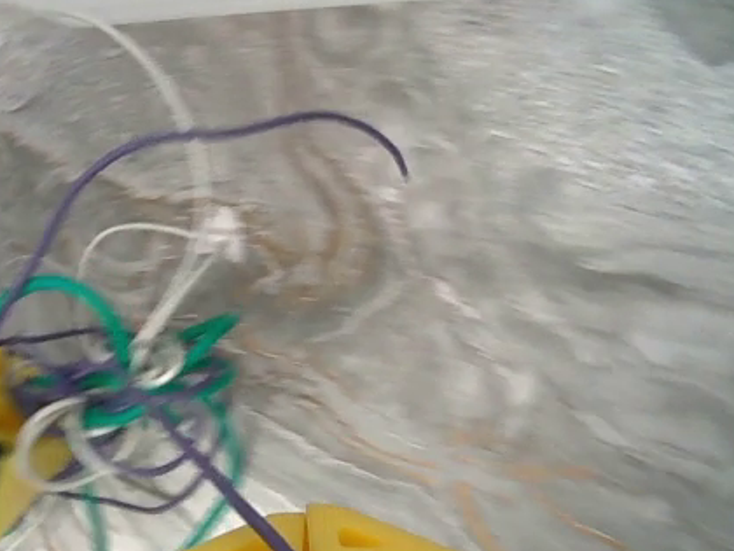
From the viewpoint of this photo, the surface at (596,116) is 177 mm away.
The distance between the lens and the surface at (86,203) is 242 mm.
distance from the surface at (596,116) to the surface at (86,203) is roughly 173 mm
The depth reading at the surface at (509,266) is 174 mm.
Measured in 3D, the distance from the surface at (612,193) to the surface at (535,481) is 71 mm.
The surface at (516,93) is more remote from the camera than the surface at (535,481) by 31 mm.
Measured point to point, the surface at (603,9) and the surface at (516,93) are 30 mm apart.
